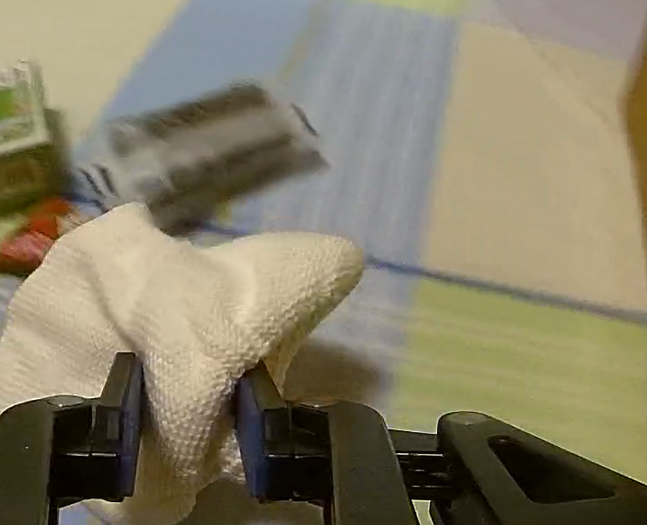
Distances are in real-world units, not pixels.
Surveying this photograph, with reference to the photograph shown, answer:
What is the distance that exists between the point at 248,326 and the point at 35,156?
0.146m

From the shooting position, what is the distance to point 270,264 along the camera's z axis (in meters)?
0.141

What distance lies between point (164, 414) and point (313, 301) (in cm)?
3.7

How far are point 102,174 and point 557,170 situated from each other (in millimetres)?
190

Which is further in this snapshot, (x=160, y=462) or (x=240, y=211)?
(x=240, y=211)

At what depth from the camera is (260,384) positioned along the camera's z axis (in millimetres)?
120

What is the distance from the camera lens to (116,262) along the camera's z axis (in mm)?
146

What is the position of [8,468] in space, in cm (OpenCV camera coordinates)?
(-3.6, 2.5, 7.3)

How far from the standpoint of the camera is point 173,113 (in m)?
0.252

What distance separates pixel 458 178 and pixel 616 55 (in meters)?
0.155

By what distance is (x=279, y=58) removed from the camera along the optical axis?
1.041 feet

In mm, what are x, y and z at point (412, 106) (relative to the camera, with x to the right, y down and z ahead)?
(42, -70, 305)

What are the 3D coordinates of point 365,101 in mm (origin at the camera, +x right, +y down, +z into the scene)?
(20, -72, 304)

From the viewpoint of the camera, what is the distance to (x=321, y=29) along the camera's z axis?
336 millimetres

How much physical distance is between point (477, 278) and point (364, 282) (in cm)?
4.3

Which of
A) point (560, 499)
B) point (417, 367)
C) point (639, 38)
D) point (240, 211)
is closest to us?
point (560, 499)

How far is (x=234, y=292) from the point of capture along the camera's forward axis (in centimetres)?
13.7

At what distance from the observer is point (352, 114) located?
11.71 inches

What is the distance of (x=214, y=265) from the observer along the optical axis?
142 mm

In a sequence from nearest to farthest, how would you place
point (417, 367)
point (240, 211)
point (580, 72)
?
1. point (417, 367)
2. point (240, 211)
3. point (580, 72)

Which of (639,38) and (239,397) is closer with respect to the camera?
(239,397)

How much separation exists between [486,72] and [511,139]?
0.048m

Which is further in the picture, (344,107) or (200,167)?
(344,107)
